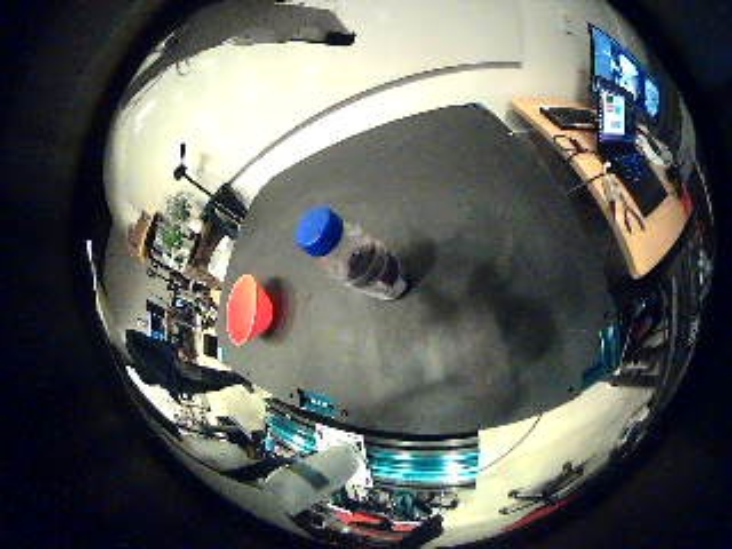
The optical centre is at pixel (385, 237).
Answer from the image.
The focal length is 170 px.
Query: From this vantage point, how far off is pixel [392, 179] in cm?
Result: 45.2
Query: What's the range from the camera to pixel [458, 364] in cm?
Result: 19.4
Query: Pixel [266, 202] is less than 30 centimeters from camera, true? (yes/no)
Result: no
Query: Pixel [268, 271] — depth in cm?
Result: 43.0
Query: What's the distance to pixel [277, 289] from the camera position in cm?
Result: 37.8
Query: Based on this photo, what's the distance between pixel [268, 271] and pixel [458, 364] in cm?
Result: 53.0
Query: Between pixel [399, 67] and pixel [378, 309], which is further from where the shot was taken?
Result: pixel [399, 67]
Query: Quick check: how far is pixel [392, 179] from pixel [266, 202] in cm?
Result: 65.3
